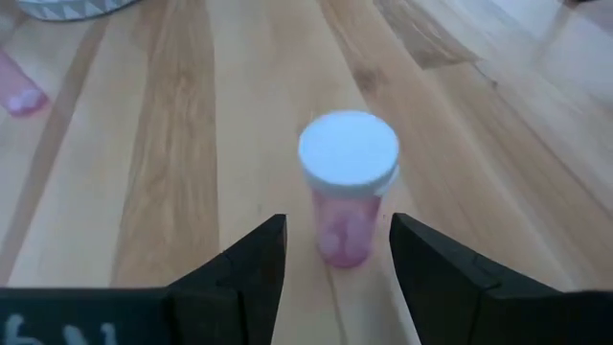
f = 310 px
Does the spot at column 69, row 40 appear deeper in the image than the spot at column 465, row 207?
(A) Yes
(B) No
(A)
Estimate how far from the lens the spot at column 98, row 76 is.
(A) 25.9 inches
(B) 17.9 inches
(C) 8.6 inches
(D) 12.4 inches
(C)
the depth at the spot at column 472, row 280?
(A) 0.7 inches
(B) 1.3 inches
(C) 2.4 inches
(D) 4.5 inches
(C)
